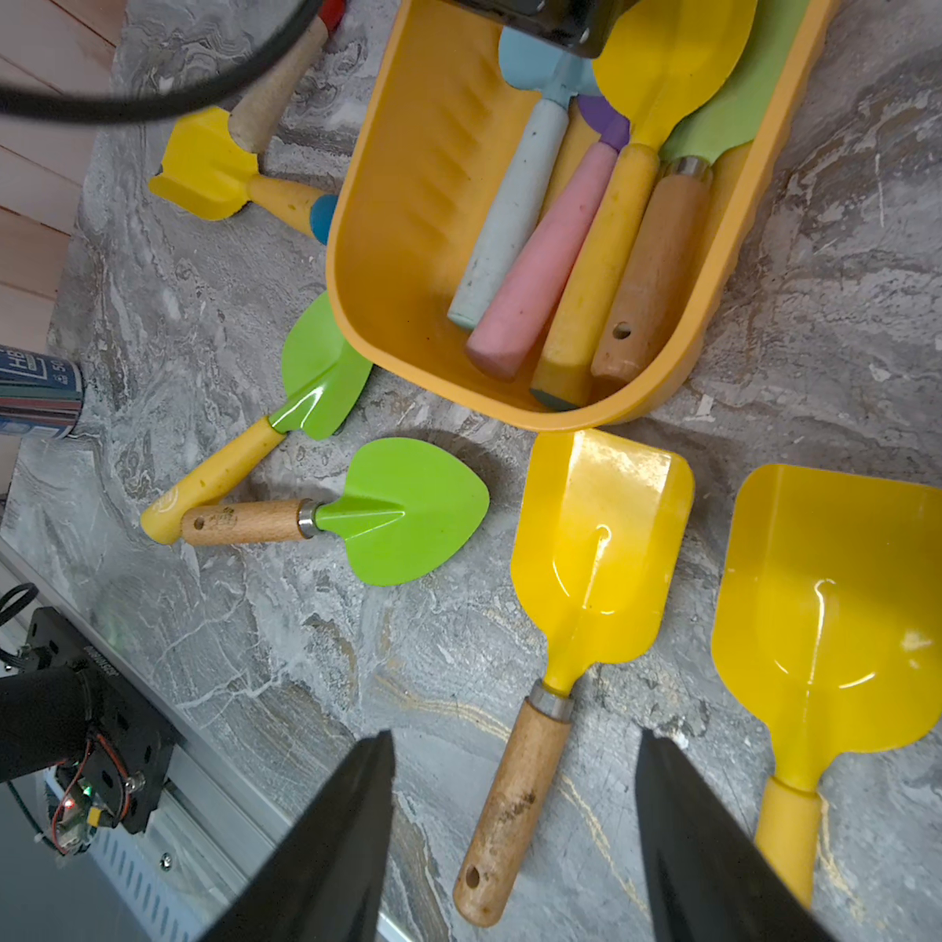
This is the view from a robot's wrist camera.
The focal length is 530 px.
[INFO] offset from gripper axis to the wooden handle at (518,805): Left by 0.1 centimeters, down by 11.9 centimeters.
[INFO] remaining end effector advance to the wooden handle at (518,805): 6.9 centimeters.
